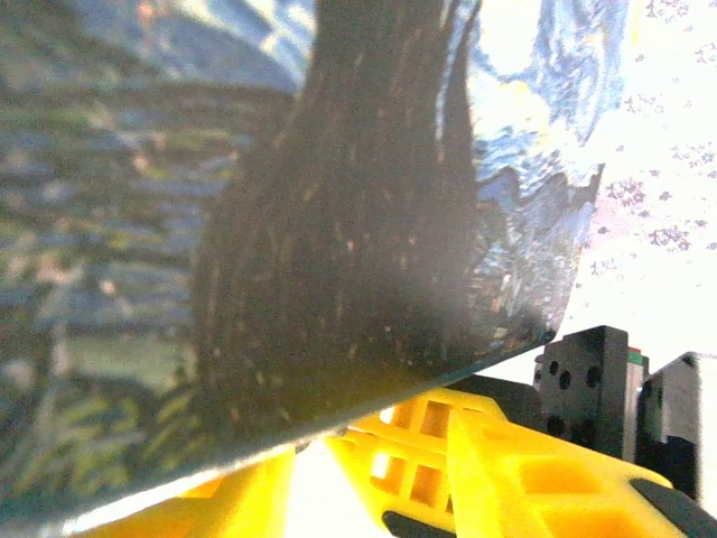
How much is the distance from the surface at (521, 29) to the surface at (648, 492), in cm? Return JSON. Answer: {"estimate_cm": 7.2}
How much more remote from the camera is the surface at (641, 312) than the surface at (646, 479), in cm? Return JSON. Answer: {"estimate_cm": 53.3}
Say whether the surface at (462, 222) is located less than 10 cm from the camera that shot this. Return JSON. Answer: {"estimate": true}
